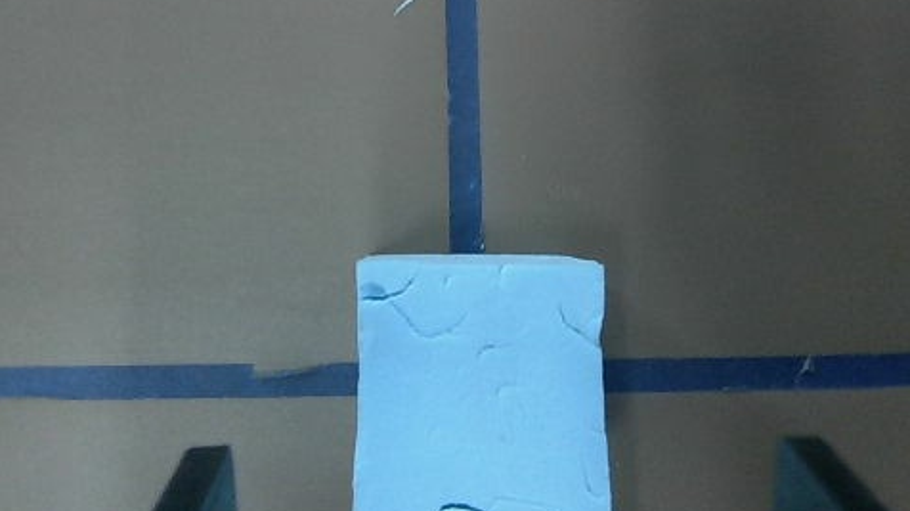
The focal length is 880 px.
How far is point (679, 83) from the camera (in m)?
0.241
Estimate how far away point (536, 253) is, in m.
0.239
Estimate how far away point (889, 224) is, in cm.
24.1
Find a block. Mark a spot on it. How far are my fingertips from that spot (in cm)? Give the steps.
Where the fingertips would meet: at (497, 460), depth ≈ 16.0 cm
Block: at (482, 431), depth ≈ 20.7 cm
Ahead = object depth − fingertip depth = 20.7 − 16.0 = 4.7 cm
Right of the fingertips ≈ 0.0 cm
Down from the fingertips ≈ 1.0 cm
Straight-line distance = √(ahead² + right² + down²) = √(4.7² + 0.0² + 1.0²) = 4.8 cm
